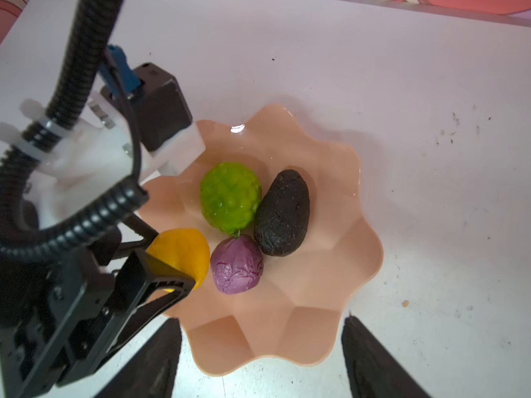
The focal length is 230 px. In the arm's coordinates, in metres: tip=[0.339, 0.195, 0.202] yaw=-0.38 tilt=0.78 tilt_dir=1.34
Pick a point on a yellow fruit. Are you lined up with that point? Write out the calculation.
Yellow fruit: pixel (181, 253)
Going straight down, the gripper lands at: (282, 294)
Gap right in the picture ≈ -0.075 m
Gap up in the picture ≈ 0.037 m
Picture right, in the arm's axes = (cos(yaw), sin(yaw)) = (cos(-0.38), sin(-0.38)) = (0.929, -0.371)
Picture up, in the arm's axes = (-sin(yaw), cos(yaw)) = (0.371, 0.929)
Move = gap right × picture right + gap up × picture up = -0.075 × (0.929, -0.371) + 0.037 × (0.371, 0.929) = (-0.056, 0.062) m
Goal = tip + move = (0.339, 0.195) + (-0.056, 0.062) = (0.283, 0.257) m
Length of the move = √((-0.056)² + 0.062²) = 0.084 m
Lined up (within 0.02 m)? 0.084 ≥ 0.02, so no
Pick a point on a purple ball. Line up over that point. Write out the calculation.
Purple ball: pixel (237, 264)
Going straight down, the gripper lands at: (282, 294)
Gap right in the picture ≈ -0.041 m
Gap up in the picture ≈ 0.029 m
Picture right, in the arm's axes = (cos(yaw), sin(yaw)) = (cos(-0.38), sin(-0.38)) = (0.929, -0.371)
Picture up, in the arm's axes = (-sin(yaw), cos(yaw)) = (0.371, 0.929)
Move = gap right × picture right + gap up × picture up = -0.041 × (0.929, -0.371) + 0.029 × (0.371, 0.929) = (-0.027, 0.042) m
Goal = tip + move = (0.339, 0.195) + (-0.027, 0.042) = (0.312, 0.237) m
Length of the move = √((-0.027)² + 0.042²) = 0.050 m
Lined up before the move (within 0.02 m)? 0.050 ≥ 0.02, so no
